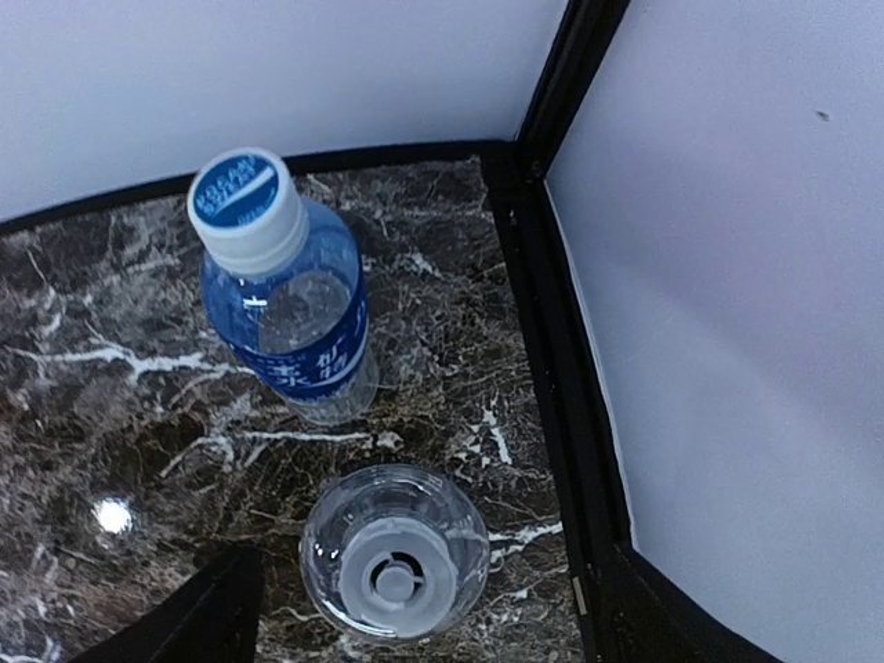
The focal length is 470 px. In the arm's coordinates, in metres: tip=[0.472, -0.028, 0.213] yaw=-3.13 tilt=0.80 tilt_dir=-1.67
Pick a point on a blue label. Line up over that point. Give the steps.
Blue label: at (235, 192)
Going straight down, the gripper lands at: (420, 557)
Offset right in the picture ~ -0.052 m
Offset up in the picture ~ 0.091 m
Picture right, in the arm's axes = (cos(yaw), sin(yaw)) = (cos(-3.13), sin(-3.13)) = (-1.000, -0.012)
Picture up, in the arm's axes = (-sin(yaw), cos(yaw)) = (0.012, -1.000)
Move = offset right * picture right + offset up * picture up = -0.052 * (-1.000, -0.012) + 0.091 * (0.012, -1.000) = (0.053, -0.090) m
New position = tip + move = (0.472, -0.028) + (0.053, -0.090) = (0.525, -0.118) m
Length of the move = sqrt(0.053**2 + (-0.090)**2) = 0.104 m
Lined up before the move (within 0.02 m)? 0.104 >= 0.02, so no
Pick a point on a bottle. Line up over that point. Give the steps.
Bottle: at (281, 275)
Going straight down, the gripper lands at: (420, 557)
Offset right in the picture ~ -0.043 m
Offset up in the picture ~ 0.081 m
Picture right, in the arm's axes = (cos(yaw), sin(yaw)) = (cos(-3.13), sin(-3.13)) = (-1.000, -0.012)
Picture up, in the arm's axes = (-sin(yaw), cos(yaw)) = (0.012, -1.000)
Move = offset right * picture right + offset up * picture up = -0.043 * (-1.000, -0.012) + 0.081 * (0.012, -1.000) = (0.044, -0.080) m
New position = tip + move = (0.472, -0.028) + (0.044, -0.080) = (0.516, -0.108) m
Length of the move = sqrt(0.044**2 + (-0.080)**2) = 0.091 m
Lined up before the move (within 0.02 m)? 0.091 >= 0.02, so no
